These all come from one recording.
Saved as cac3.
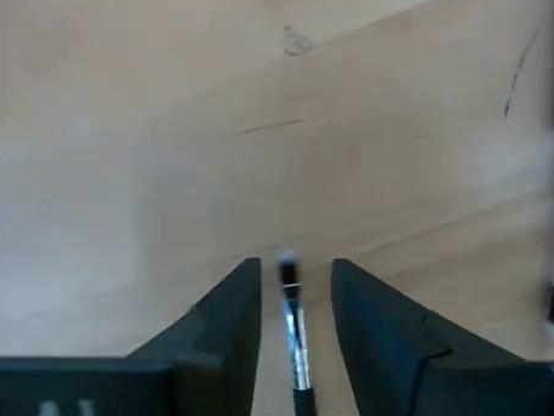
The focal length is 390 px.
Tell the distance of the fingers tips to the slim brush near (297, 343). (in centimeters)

1.7

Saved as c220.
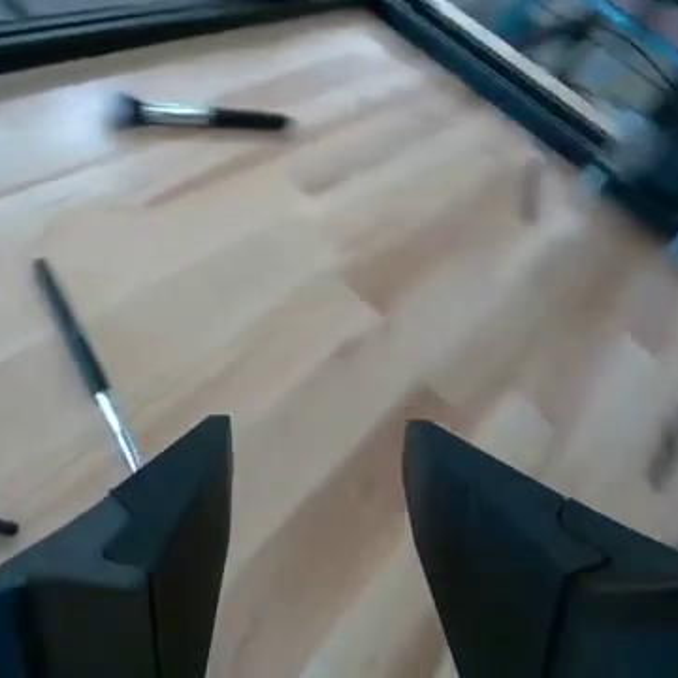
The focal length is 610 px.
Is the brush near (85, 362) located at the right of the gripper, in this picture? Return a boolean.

False

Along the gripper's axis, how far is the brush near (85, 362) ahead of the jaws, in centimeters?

16.0

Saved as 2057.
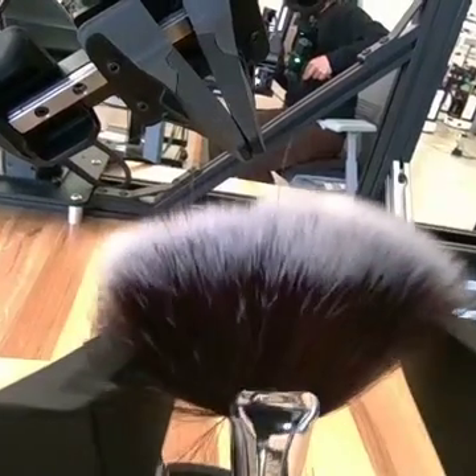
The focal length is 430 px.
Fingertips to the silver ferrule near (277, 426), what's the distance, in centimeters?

3.4

